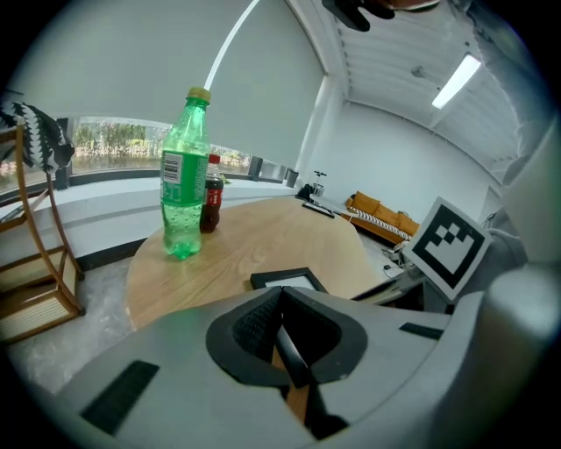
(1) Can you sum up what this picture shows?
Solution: It is a wide-angle view past a gripper toward a wooden table with two drink bottles on it, in a bright room with windows and a sofa.
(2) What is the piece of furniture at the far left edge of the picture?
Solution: It is a wooden chair with a black-and-white patterned cloth draped over it.
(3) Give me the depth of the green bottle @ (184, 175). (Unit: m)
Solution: 0.13 metres
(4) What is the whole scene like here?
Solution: A light wooden table stands beside a row of windows with pale shades pulled partway down, and a few items rest on its top. A wooden chair is on the left, and an orange-brown sofa sits against the far side of the white-walled room. Part of a gripper with a black-and-white square marker fills the foreground.
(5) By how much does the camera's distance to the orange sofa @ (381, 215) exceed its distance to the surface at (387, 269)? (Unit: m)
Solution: 1.09 metres
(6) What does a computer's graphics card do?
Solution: It processes and renders the images that are shown on the screen.
